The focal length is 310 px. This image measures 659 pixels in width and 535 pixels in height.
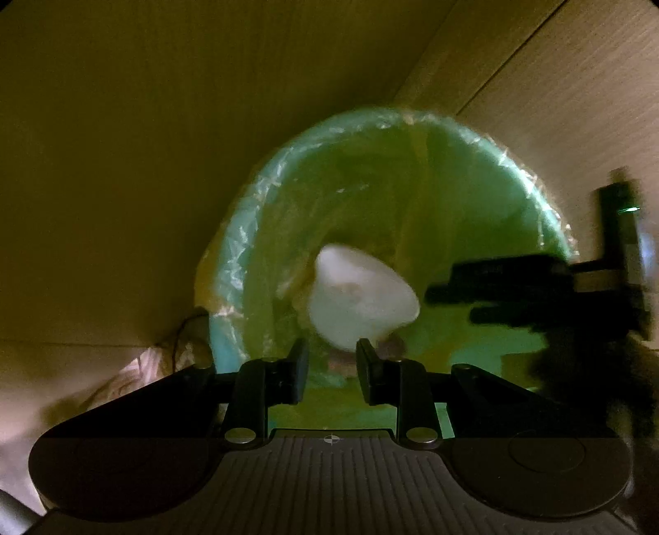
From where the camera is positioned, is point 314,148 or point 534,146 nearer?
point 314,148

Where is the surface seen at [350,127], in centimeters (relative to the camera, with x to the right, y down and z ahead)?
(1.3, -10.0, 19.6)

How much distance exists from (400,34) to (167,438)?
0.838 feet

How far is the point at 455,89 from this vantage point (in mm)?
255

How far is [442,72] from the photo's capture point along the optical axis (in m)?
0.248

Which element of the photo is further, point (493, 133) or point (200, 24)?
point (493, 133)

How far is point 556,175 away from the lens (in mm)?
241

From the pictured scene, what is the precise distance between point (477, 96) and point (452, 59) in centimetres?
4.5

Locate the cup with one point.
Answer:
(363, 300)

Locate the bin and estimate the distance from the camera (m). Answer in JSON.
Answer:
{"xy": [246, 230], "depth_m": 0.170}

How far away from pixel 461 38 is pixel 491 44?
2.9cm

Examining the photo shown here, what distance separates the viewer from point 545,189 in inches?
10.29

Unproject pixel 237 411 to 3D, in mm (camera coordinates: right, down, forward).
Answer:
(-23, 35, 69)

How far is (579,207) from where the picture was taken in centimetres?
24.0

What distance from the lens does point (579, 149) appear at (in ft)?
0.665

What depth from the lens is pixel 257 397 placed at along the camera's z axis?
0.247ft

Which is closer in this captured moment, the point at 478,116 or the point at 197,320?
the point at 478,116

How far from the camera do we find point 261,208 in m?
0.174

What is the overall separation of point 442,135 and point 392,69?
2.80 inches
